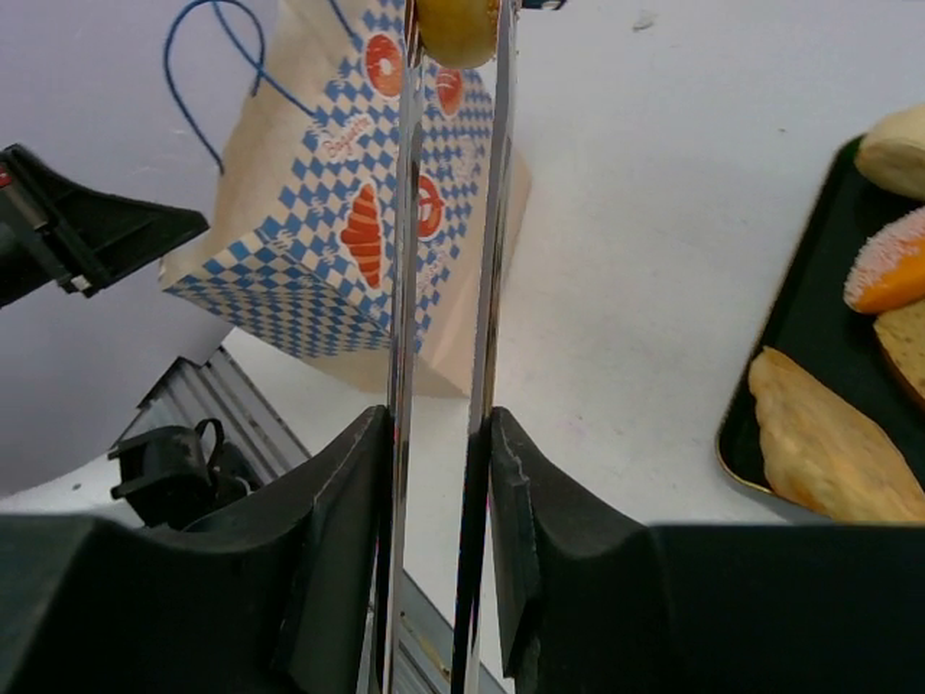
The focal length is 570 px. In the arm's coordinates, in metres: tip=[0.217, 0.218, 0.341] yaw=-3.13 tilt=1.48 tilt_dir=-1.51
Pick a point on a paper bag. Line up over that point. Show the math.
Paper bag: pixel (291, 263)
Where the gripper would land: (439, 418)
Gap right in the image: about -0.161 m
Gap up in the image: about 0.185 m
Image right, in the arm's axes = (cos(yaw), sin(yaw)) = (cos(-3.13), sin(-3.13)) = (-1.000, -0.012)
Image up, in the arm's axes = (-sin(yaw), cos(yaw)) = (0.012, -1.000)
Move = gap right * image right + gap up * image up = -0.161 * (-1.000, -0.012) + 0.185 * (0.012, -1.000) = (0.163, -0.183) m
New position = tip + move = (0.217, 0.218) + (0.163, -0.183) = (0.380, 0.035) m
Distance to move = sqrt(0.163^2 + (-0.183)^2) = 0.245 m
Lined up before moving (within 0.02 m)? 0.245 >= 0.02, so no
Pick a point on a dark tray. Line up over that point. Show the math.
Dark tray: pixel (811, 324)
Where the gripper would land: (439, 418)
Gap right in the image: about 0.140 m
Gap up in the image: about 0.188 m
Image right, in the arm's axes = (cos(yaw), sin(yaw)) = (cos(-3.13), sin(-3.13)) = (-1.000, -0.012)
Image up, in the arm's axes = (-sin(yaw), cos(yaw)) = (0.012, -1.000)
Move = gap right * image right + gap up * image up = 0.140 * (-1.000, -0.012) + 0.188 * (0.012, -1.000) = (-0.138, -0.190) m
New position = tip + move = (0.217, 0.218) + (-0.138, -0.190) = (0.079, 0.028) m
Distance to move = sqrt((-0.138)^2 + (-0.190)^2) = 0.235 m
Lined up before moving (within 0.02 m)? 0.235 >= 0.02, so no
